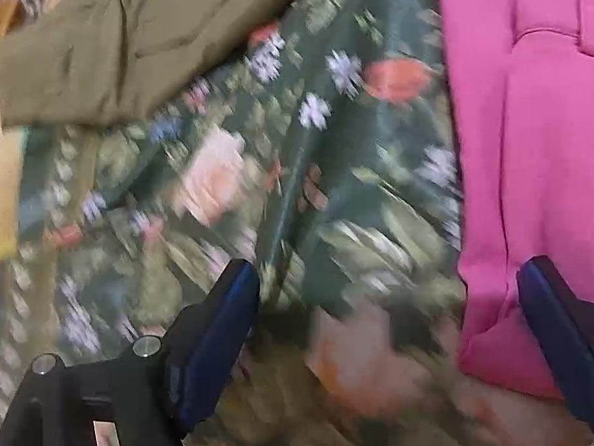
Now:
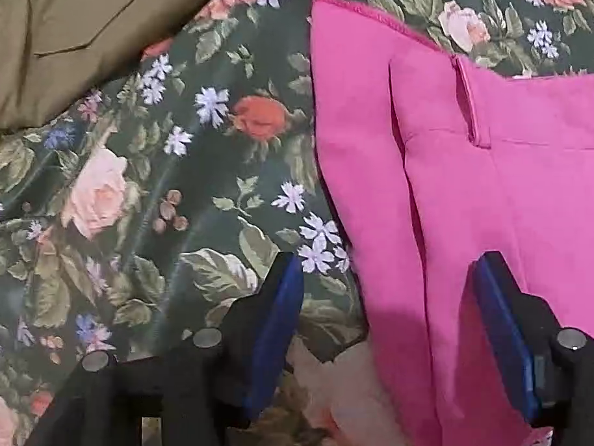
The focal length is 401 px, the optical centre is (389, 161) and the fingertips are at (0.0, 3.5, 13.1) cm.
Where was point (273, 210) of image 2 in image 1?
[418, 180]
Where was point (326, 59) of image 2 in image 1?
out of view
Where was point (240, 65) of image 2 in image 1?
[366, 31]
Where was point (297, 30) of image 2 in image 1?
out of view
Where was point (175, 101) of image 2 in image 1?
[297, 72]
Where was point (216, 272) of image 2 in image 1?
[359, 249]
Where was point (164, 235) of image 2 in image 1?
[305, 214]
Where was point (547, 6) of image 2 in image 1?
out of view
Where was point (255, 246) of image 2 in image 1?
[401, 220]
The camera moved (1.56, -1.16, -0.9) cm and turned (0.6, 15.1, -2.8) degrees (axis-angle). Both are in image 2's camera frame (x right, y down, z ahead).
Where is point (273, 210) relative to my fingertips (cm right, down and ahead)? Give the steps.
In image 1: (418, 180)
Lens distortion: too large to triangulate
Depth by eye ≈ 14.5 cm
Right of the camera ≈ -4.4 cm
Down from the camera ≈ 1.8 cm
Offset = (right, down, depth) - fingertips = (-4.4, 1.8, 14.5) - (0.0, 3.5, 13.1) = (-4.4, -1.7, 1.4) cm
Between the fingers? no
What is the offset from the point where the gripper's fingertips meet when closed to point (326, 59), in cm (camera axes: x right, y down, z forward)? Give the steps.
In image 1: out of view, so can't triangulate
Depth by eye ≈ 16.7 cm
Right of the camera ≈ -2.7 cm
Down from the camera ≈ -4.4 cm
Offset = (right, down, depth) - fingertips = (-2.7, -4.4, 16.7) - (0.0, 3.5, 13.1) = (-2.7, -7.9, 3.6) cm
Between the fingers? no
